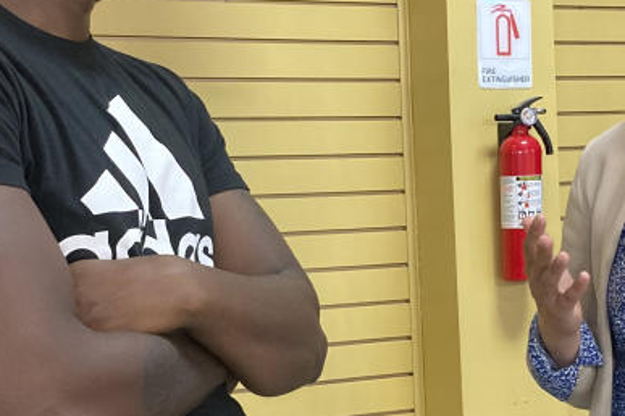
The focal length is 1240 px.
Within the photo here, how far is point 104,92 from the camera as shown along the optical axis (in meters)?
1.75

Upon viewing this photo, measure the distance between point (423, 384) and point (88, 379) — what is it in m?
2.47

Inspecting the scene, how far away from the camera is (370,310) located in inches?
150

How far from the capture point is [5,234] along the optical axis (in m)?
1.47

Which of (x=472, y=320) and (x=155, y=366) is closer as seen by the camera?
(x=155, y=366)

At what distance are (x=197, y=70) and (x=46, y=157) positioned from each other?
2.03m

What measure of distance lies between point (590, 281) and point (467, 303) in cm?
168

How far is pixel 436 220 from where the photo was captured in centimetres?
376

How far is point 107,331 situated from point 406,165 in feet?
7.75

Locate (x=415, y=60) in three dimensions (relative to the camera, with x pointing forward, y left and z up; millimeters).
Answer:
(3820, -321, 458)

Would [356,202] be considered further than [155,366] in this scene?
Yes

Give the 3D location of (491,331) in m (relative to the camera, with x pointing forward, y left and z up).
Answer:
(3.74, -0.55, -0.38)

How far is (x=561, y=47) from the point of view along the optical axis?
13.4ft

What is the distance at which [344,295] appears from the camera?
3.78 meters

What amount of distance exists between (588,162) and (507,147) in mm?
1415

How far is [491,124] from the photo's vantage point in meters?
3.74

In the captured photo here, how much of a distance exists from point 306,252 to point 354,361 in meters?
0.38

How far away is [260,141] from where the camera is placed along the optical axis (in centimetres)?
368

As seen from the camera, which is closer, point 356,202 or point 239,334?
point 239,334

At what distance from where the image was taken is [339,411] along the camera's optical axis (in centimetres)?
377

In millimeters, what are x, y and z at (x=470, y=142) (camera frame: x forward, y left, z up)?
(3711, -478, 197)
